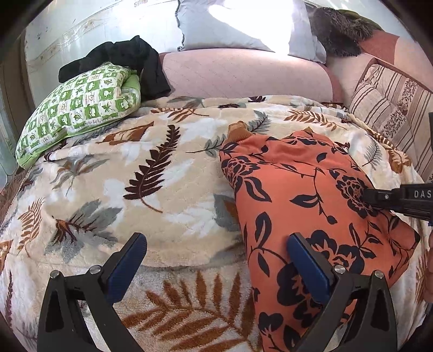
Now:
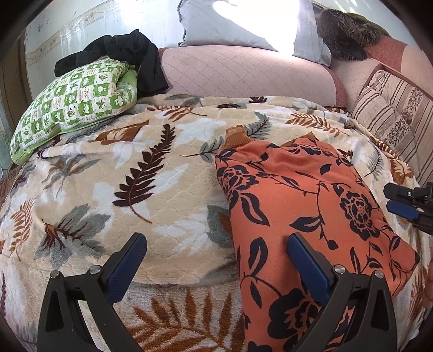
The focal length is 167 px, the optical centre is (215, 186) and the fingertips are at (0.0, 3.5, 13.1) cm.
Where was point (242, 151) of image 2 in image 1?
[244, 145]
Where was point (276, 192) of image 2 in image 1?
[277, 175]
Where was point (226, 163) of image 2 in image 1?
[229, 155]
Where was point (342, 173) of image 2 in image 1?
[338, 160]
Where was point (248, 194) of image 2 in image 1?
[251, 177]
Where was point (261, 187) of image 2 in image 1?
[263, 172]
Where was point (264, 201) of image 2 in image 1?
[266, 182]
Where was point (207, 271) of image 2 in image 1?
[216, 251]
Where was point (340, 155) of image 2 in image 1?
[336, 145]
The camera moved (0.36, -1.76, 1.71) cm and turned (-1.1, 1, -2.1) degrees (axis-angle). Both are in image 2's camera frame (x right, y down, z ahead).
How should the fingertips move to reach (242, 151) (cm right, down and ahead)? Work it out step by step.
Match in image 1: (244, 145)
Lens distortion: small
Corrected for the turn = (244, 145) rotated by (1.1, -1, 2.1) degrees = (243, 143)
Shift in y = 143 − 151 = -8 px, too small to triangulate
Estimated depth ≈ 22.2 cm
Right of the camera = (x − centre x) × depth / focal length = (242 − 215) × 22.2 / 167 = 3.6 cm
Down from the camera = (y − centre y) × depth / focal length = (151 − 186) × 22.2 / 167 = -4.7 cm
From the fingertips = (right, down, depth) − fingertips = (3.6, -4.7, 22.2) − (0.0, 3.5, 13.1) = (3.6, -8.2, 9.1) cm
Would closing now pinch that exact spot? no
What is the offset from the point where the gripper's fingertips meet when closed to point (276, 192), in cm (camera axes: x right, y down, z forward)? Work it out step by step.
Match in image 1: (277, 175)
Lens distortion: small
Corrected for the turn = (277, 175) rotated by (1.1, -1, 2.1) degrees = (274, 174)
Shift in y = 174 − 192 = -18 px
Pixels from centre = 174 − 186 = -12 px
Depth = (focal length × move down − pixels from centre × move ahead) / shift = (167 × (-1.76) − (-12) × 1.71) / (-18) = (-293.92 − (-20.52)) / (-18) = -273.4 / (-18) = 15.2 cm
Right of the camera ≈ 5.9 cm
Down from the camera ≈ 0.6 cm
From the fingertips = (right, down, depth) − fingertips = (5.9, 0.6, 15.2) − (0.0, 3.5, 13.1) = (5.9, -2.9, 2.1) cm
Would closing now pinch that exact spot? no
